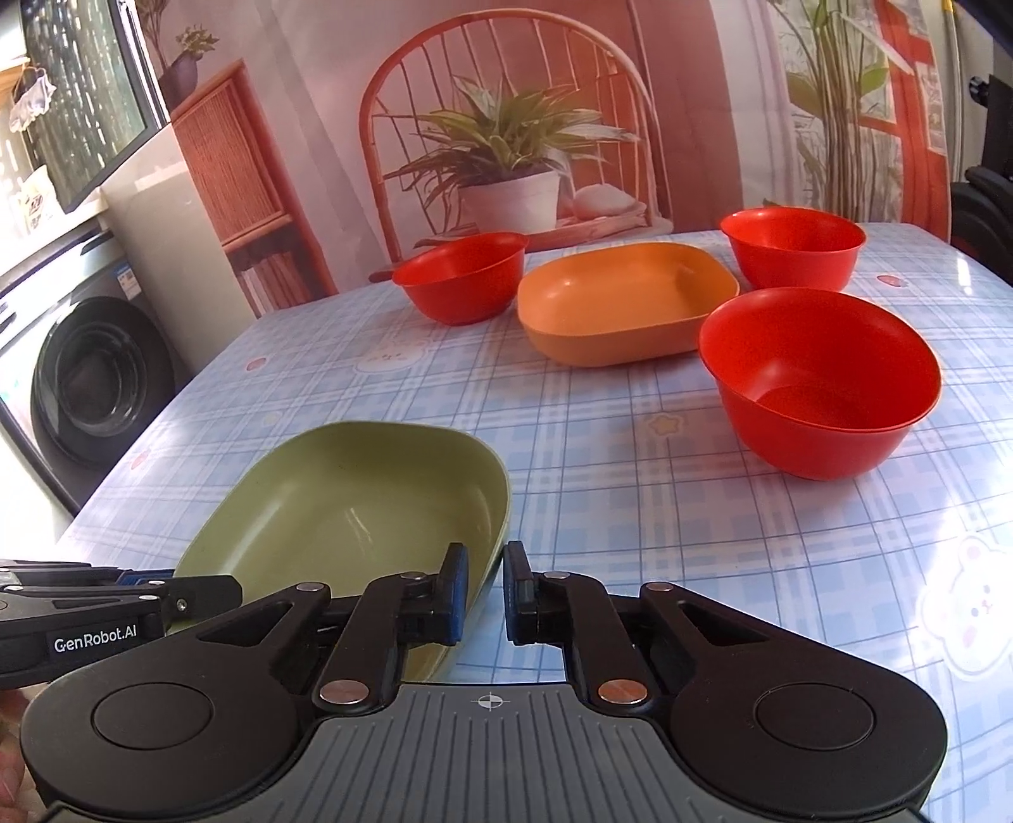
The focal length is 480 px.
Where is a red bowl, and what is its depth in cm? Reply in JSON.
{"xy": [466, 281], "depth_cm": 33.4}
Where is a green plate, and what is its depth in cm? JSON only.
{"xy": [349, 504], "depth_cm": 18.3}
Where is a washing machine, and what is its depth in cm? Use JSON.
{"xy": [89, 364], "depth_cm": 100.3}
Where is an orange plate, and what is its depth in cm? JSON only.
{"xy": [638, 301], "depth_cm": 32.7}
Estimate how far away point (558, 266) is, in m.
0.35
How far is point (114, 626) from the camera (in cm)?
10.1
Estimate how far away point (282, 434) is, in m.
0.33
